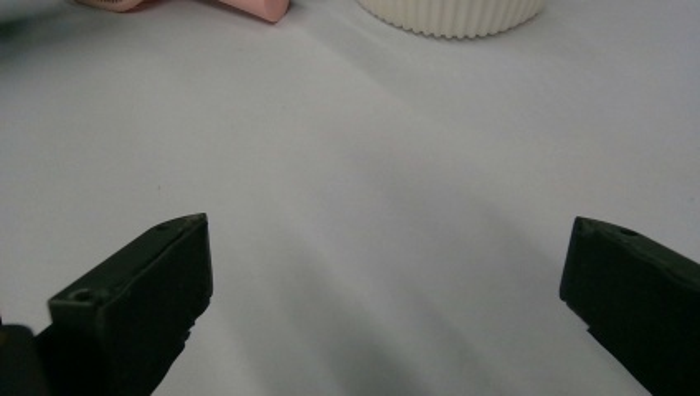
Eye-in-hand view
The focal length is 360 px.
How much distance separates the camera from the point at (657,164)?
16.8 centimetres.

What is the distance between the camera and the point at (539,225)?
15.7 centimetres.

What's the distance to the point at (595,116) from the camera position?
18.7 centimetres.

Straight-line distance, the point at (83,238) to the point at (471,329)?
18.4 centimetres.

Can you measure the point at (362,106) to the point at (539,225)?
11.2 centimetres.

